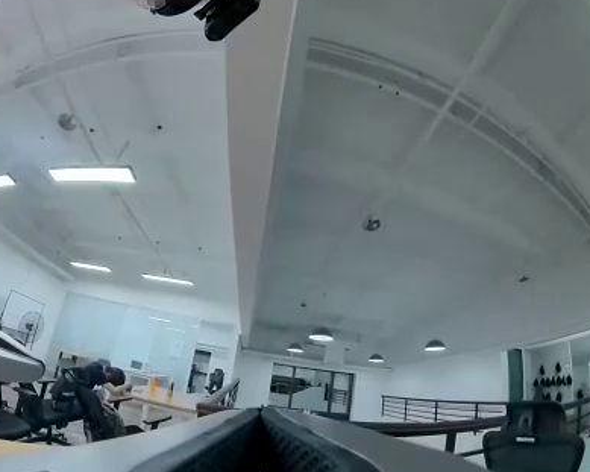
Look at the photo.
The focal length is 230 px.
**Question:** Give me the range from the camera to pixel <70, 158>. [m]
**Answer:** 2.639 meters.

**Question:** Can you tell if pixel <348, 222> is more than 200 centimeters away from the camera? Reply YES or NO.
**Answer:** YES.

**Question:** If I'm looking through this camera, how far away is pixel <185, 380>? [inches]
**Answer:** 158.5 inches.

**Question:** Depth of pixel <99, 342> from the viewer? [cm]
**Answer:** 387.9 centimeters.

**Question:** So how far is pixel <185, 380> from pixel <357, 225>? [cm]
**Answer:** 474.5 centimeters.

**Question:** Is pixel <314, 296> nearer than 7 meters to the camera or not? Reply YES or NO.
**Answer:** YES.

